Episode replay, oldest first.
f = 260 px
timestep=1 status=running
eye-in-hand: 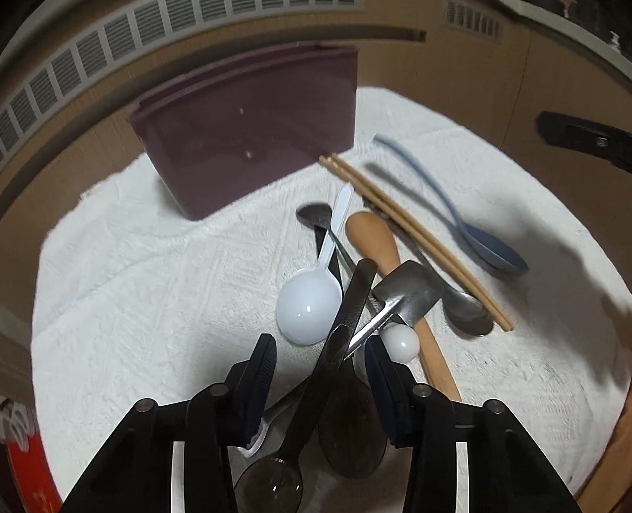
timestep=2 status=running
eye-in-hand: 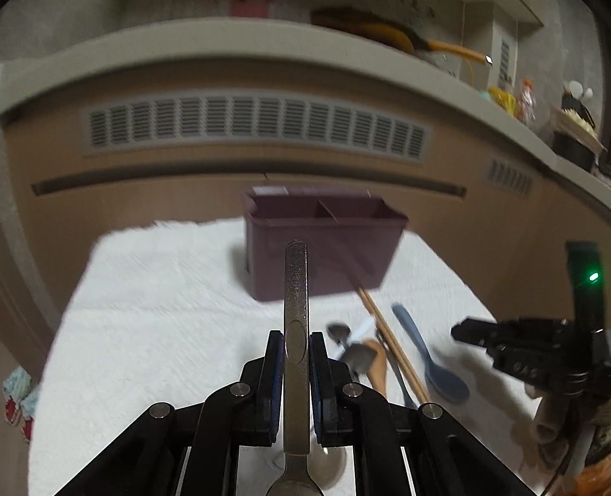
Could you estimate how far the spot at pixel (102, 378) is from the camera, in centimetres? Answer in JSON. {"result_cm": 16.7}
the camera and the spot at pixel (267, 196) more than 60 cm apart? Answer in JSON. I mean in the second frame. {"result": false}
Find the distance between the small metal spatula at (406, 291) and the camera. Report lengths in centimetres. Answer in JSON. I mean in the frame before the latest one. {"result_cm": 14.0}
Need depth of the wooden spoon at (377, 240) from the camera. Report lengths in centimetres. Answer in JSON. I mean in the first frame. {"result_cm": 16.7}
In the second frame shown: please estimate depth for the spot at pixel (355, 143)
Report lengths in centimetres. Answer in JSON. {"result_cm": 40.2}
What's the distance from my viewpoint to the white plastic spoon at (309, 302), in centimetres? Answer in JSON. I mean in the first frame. {"result_cm": 13.5}
